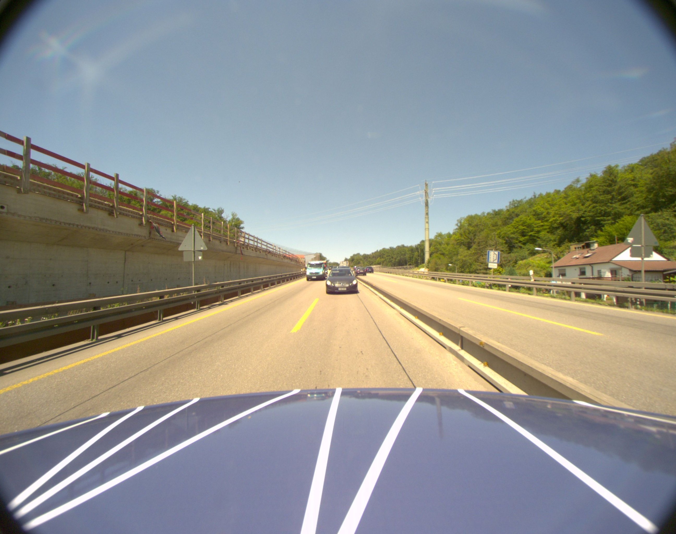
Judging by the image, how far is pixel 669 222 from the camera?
38.5m

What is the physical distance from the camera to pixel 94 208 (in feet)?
28.9

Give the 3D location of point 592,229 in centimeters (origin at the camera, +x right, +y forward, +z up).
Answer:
(5315, 4985, 851)

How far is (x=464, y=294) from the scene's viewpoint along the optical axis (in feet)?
43.6

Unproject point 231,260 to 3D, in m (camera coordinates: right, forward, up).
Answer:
(-9.94, 21.95, 0.88)

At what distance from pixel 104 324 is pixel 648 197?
84.1 metres

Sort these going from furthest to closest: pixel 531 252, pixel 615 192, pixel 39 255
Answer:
pixel 531 252
pixel 615 192
pixel 39 255

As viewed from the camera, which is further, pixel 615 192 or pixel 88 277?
pixel 615 192

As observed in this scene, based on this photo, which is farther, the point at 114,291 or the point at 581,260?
the point at 581,260

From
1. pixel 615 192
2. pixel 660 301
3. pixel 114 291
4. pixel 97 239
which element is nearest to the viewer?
pixel 660 301

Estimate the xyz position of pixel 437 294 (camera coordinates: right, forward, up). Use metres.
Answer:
(5.45, 13.18, -1.39)

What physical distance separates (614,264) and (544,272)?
90.0 feet

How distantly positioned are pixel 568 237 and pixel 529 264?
68.6 ft

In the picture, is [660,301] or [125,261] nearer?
[660,301]

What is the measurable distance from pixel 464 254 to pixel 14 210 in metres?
87.8

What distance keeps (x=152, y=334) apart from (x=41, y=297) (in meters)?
5.39

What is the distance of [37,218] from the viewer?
713 cm

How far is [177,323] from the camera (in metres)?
7.66

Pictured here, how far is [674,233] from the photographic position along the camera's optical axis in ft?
126

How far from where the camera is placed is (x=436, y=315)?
7.77m

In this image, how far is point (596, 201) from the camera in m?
50.8

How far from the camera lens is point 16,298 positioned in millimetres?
7462

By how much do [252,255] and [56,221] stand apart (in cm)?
1762
